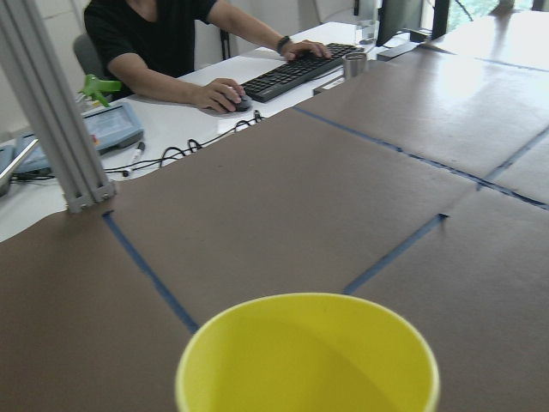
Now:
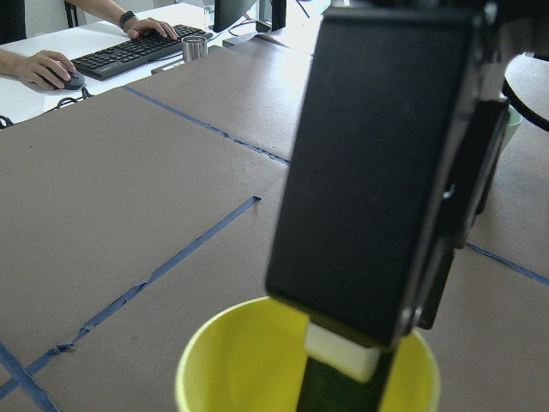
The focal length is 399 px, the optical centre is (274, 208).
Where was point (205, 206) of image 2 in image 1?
[387, 223]
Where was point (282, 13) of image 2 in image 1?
[444, 19]
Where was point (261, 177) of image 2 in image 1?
[444, 193]
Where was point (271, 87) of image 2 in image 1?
[441, 98]
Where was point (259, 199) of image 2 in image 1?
[445, 217]
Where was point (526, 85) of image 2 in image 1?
out of view
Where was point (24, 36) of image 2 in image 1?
[193, 69]
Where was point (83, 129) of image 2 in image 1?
[261, 148]
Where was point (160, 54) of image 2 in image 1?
[315, 73]
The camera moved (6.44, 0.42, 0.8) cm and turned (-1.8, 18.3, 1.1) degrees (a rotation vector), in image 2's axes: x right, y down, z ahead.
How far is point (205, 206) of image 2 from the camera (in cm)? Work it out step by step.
Match in image 1: (387, 223)
Lens distortion: small
With the camera's turn undone = (387, 223) rotated by (1.8, -18.3, -1.1) degrees = (257, 209)
Shift in x = 257 - 205 = 52 px
Pixels from centre = 257 - 274 = -17 px
Depth = (focal length · move right - pixels from centre · move ahead) / shift = (399 · 6.44 - (-17) · 0.8) / 52 = (2569.56 - (-13.6)) / 52 = 2583.16 / 52 = 49.7 cm
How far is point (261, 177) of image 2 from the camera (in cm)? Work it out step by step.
Match in image 1: (444, 193)
Lens distortion: small
With the camera's turn undone = (444, 193) rotated by (1.8, -18.3, -1.1) degrees = (307, 180)
Shift in x = 307 - 261 = 46 px
Pixels from centre = 307 - 274 = 33 px
Depth = (focal length · move right - pixels from centre · move ahead) / shift = (399 · 6.44 - 33 · 0.8) / 46 = (2569.56 - 26.4) / 46 = 2543.16 / 46 = 55.3 cm
